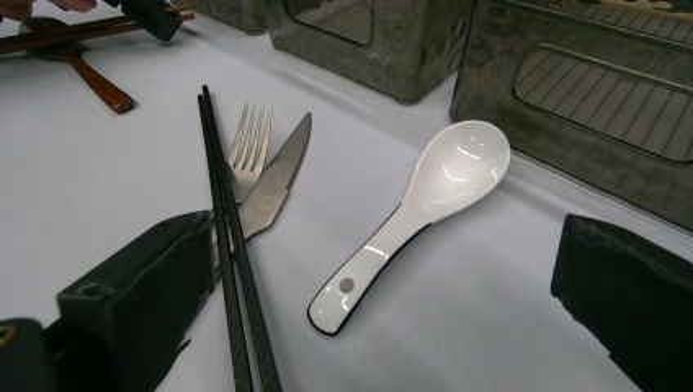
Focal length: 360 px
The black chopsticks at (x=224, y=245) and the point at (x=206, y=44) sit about 0.230 meters from each other.
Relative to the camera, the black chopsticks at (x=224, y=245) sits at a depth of 0.167 meters.
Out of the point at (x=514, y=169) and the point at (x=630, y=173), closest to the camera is the point at (x=630, y=173).
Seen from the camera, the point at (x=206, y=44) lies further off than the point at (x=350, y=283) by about 0.167 meters.
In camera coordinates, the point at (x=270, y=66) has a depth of 0.286 meters.
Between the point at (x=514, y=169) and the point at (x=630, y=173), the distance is 0.051 meters.
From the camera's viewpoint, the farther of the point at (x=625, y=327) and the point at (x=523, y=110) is the point at (x=523, y=110).
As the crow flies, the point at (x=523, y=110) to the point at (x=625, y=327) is 0.143 meters.
